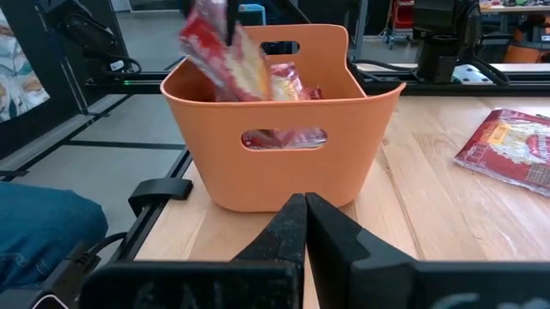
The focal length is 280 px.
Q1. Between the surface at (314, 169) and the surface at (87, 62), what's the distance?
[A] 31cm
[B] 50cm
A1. B

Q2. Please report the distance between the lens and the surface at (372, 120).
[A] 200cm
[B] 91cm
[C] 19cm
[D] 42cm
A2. C

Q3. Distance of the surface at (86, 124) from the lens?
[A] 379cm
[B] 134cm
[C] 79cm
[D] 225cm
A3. D

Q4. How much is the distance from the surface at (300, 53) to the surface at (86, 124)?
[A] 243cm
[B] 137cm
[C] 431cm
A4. A

